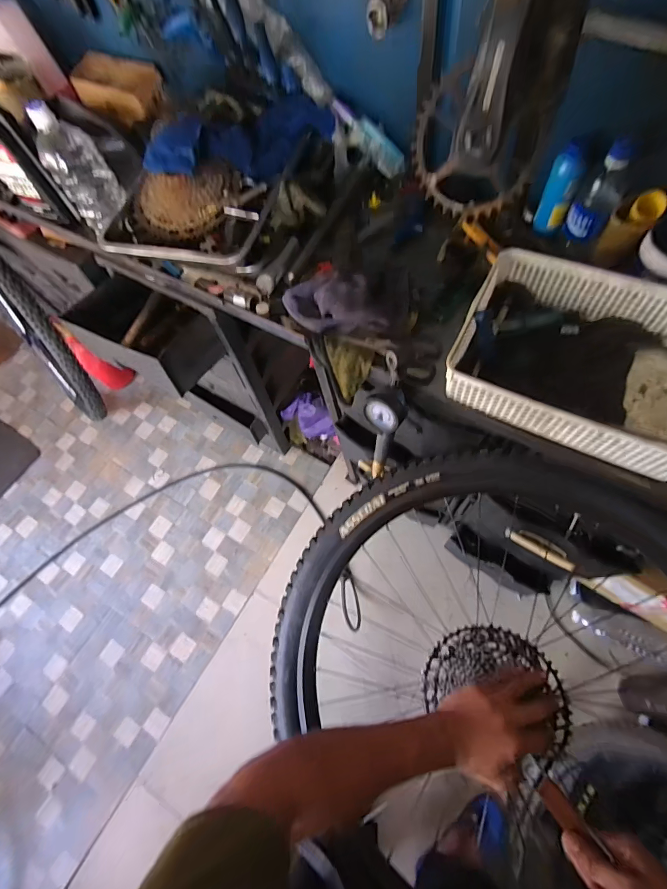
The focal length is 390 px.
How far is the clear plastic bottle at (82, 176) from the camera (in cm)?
66.6
